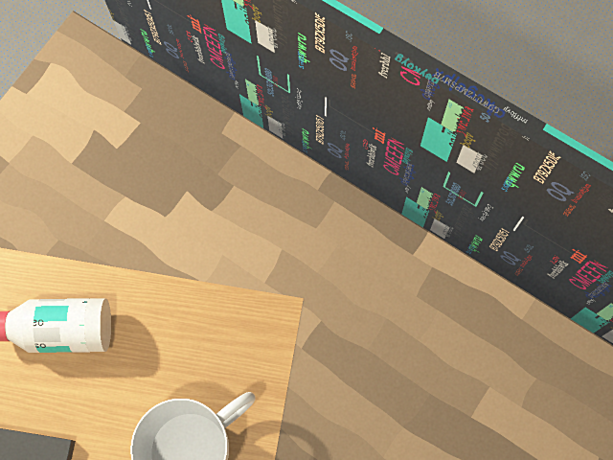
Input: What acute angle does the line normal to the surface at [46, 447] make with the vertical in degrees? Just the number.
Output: 0
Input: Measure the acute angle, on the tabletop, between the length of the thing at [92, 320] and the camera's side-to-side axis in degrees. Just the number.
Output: 1
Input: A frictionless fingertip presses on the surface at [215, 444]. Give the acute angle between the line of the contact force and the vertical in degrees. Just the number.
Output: 0
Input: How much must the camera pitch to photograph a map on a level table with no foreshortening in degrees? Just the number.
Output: 16
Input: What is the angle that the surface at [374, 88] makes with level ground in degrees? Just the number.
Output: 90
